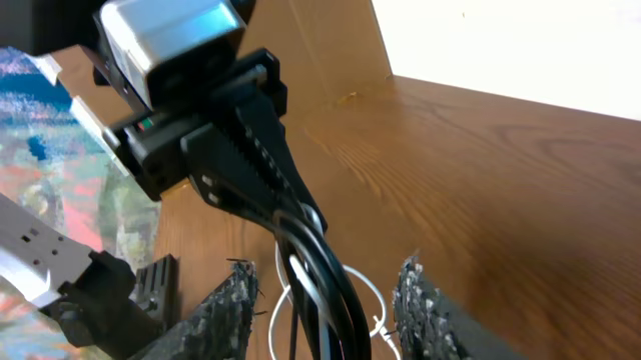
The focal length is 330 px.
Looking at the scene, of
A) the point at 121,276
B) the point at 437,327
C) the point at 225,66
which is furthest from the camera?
the point at 121,276

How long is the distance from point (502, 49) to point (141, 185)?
0.674 m

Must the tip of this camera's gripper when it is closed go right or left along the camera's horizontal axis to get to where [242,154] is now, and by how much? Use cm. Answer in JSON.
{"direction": "left", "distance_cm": 3.7}

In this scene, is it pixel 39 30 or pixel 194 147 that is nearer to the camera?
pixel 194 147

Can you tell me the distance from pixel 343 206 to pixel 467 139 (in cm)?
25.7

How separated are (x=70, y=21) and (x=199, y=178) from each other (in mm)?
131

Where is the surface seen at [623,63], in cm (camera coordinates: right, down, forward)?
(42.1, -15.8, 44.4)

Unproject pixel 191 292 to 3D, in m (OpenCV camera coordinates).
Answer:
(-0.210, 0.192, 0.542)

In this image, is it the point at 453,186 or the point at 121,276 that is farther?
the point at 453,186

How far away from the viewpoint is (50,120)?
80.3 cm

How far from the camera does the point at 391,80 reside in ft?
3.263

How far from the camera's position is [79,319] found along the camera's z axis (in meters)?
0.358

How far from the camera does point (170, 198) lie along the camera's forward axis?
92.0 centimetres

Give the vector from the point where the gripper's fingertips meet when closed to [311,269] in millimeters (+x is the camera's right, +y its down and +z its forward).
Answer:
(-2, -6, 8)

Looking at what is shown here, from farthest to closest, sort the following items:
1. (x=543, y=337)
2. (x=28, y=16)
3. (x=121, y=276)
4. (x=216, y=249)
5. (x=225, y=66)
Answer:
(x=216, y=249)
(x=121, y=276)
(x=543, y=337)
(x=28, y=16)
(x=225, y=66)

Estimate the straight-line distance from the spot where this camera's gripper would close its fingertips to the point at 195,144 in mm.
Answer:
99

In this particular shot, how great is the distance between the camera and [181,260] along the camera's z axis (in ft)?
2.083

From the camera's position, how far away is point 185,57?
109 mm

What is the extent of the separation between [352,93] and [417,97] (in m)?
0.254

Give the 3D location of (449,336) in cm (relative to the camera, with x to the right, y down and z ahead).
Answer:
(2.8, 3.3, 6.8)

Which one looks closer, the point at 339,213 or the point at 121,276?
the point at 121,276

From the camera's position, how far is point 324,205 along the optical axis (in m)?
0.597

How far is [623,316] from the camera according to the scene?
11.09 inches

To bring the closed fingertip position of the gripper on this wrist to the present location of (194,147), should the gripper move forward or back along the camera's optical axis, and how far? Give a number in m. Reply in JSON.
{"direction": "forward", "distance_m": 0.061}

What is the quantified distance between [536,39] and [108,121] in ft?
3.132

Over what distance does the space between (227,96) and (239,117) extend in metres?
0.015

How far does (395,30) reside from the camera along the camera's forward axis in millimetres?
903
